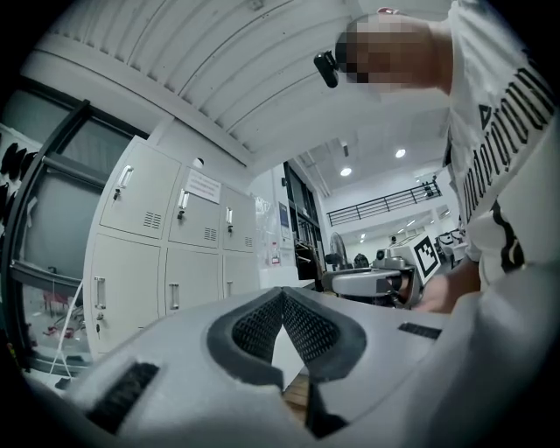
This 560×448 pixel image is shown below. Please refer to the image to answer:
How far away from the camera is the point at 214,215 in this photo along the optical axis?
711 millimetres

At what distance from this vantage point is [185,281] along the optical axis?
47.9cm

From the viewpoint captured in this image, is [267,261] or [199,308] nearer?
[199,308]

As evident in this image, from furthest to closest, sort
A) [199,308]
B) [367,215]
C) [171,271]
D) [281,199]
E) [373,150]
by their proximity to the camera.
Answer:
[367,215], [373,150], [281,199], [171,271], [199,308]

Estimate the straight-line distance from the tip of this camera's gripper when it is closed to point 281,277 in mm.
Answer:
1014

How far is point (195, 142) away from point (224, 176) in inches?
19.90

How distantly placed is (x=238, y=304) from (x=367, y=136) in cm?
562.6

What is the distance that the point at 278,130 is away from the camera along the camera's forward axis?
1.501m

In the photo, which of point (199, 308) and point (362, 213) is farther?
point (362, 213)

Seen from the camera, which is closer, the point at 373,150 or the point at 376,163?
the point at 373,150

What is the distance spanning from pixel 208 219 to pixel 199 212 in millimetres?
65

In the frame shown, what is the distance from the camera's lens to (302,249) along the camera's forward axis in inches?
95.69

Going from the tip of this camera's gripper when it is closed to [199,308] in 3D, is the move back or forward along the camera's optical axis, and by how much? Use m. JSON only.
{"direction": "back", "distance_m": 0.043}

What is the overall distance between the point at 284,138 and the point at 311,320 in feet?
6.265

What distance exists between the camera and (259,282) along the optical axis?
2.849 ft

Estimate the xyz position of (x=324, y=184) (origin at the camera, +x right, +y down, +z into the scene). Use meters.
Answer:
(2.103, -1.760, 5.948)

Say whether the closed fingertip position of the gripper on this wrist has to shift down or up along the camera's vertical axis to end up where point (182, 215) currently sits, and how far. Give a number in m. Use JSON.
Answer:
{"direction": "up", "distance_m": 0.080}

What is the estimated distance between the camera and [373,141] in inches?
149.19

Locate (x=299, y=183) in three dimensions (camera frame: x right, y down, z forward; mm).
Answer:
(803, -1531, 5160)

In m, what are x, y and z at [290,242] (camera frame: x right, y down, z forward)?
(0.184, 0.381, 2.311)

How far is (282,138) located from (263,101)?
0.548 meters

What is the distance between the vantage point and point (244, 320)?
0.064 m

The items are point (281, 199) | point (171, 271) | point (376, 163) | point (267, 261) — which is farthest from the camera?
point (376, 163)

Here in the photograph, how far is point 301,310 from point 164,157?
823 millimetres

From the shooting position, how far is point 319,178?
5.586 m

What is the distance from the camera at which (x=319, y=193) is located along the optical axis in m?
6.314

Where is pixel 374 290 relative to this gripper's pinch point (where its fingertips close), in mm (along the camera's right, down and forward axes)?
(123, 44, 38)
